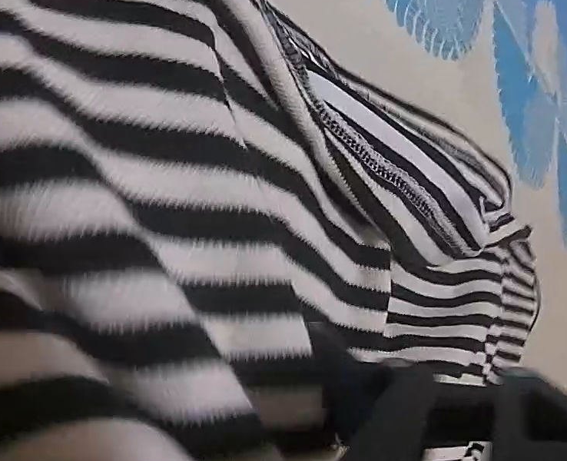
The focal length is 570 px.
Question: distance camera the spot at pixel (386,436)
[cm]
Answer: 8.1

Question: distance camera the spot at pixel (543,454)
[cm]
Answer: 7.1

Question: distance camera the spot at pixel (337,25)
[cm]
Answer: 31.7

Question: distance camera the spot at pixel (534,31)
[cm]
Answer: 65.1

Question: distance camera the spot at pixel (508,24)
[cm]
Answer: 56.5

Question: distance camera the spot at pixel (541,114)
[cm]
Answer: 65.3

